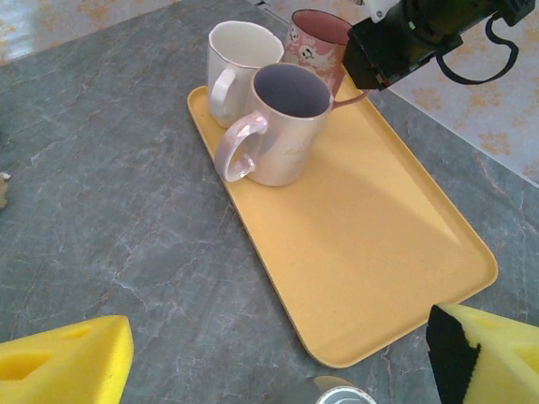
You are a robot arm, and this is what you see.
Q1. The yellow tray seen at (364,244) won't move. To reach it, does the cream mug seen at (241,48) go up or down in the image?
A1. down

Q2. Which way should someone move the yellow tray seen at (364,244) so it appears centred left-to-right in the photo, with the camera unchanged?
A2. left

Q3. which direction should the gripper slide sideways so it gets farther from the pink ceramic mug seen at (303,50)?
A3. left

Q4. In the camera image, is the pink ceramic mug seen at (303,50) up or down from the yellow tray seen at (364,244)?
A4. up

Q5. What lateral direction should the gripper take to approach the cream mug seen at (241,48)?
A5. left

